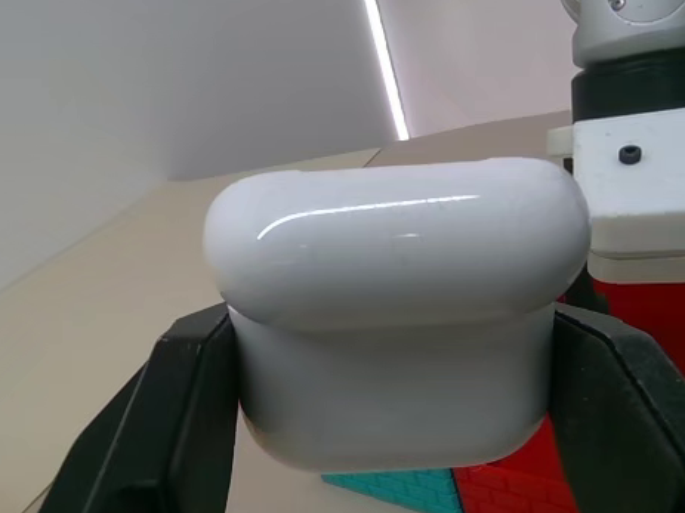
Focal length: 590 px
Estimate the camera's range to the point at (669, 470).
about 2.4 inches
In terms of depth, which comes first from the camera: the point at (462, 445) or the point at (648, 83)?
the point at (462, 445)
Not the pixel distance, the real one: how far is the point at (496, 336) from the point at (343, 367)?
about 0.9 inches
does the camera sit more than 5 inches from the point at (496, 336)
no
